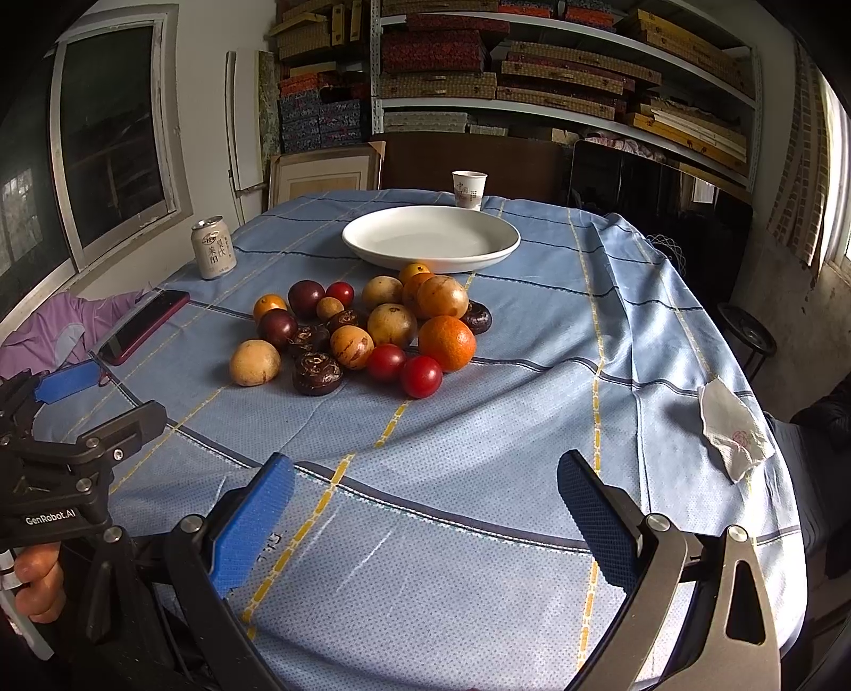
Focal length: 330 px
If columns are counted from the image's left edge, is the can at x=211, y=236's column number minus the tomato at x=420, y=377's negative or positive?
negative

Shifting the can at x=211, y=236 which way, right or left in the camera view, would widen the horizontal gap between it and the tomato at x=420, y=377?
left

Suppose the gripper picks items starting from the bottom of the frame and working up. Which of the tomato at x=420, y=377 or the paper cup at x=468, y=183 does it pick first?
the tomato

